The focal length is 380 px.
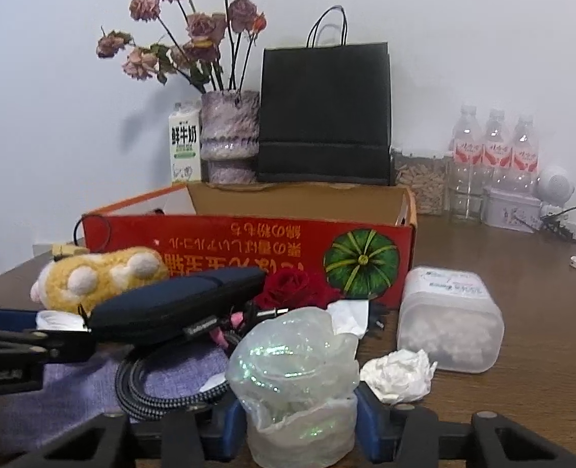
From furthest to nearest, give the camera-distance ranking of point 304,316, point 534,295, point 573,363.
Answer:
point 534,295
point 573,363
point 304,316

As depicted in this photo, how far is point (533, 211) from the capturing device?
1.930 ft

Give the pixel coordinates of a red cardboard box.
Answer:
[250,245]

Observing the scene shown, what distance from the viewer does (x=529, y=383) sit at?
193 mm

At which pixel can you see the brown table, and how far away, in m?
(555, 365), 0.207 m

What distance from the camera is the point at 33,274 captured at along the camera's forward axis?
1.372 feet

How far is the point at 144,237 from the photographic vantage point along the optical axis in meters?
0.344

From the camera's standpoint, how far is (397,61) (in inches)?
28.83

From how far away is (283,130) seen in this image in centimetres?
73.4

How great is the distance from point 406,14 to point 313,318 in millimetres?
798

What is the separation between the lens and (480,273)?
38.3 cm

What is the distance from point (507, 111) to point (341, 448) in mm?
787

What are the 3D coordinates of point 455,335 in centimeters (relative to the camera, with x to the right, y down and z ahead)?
(10.1, 5.8, 20.7)

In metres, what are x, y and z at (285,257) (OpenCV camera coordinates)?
(-0.002, 0.019, 0.310)

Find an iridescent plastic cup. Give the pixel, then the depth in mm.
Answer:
(300, 391), 113 mm

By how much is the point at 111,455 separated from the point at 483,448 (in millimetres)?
80

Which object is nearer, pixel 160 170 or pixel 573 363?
pixel 573 363

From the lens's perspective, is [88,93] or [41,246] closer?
[88,93]

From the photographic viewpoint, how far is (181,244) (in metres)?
0.333

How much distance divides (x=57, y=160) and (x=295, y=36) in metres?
0.857
